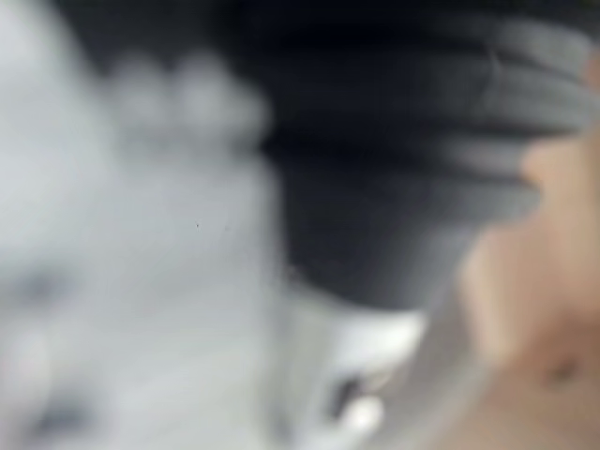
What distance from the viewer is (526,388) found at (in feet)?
2.510

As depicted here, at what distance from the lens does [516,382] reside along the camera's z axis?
792 millimetres
